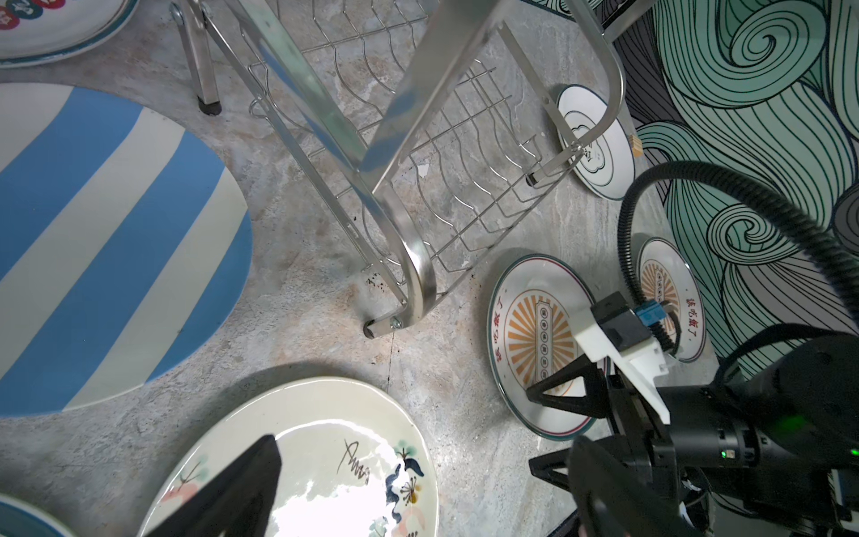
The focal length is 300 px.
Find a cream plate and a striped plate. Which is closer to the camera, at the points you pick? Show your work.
Cream plate: at (541, 291), depth ~ 39.4 cm
Striped plate: at (126, 243), depth ~ 21.0 cm
Compare the depths: 21.0 < 39.4
Closer: striped plate
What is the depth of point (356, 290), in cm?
28.2
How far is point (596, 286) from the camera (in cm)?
45.3
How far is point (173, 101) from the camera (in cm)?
24.6
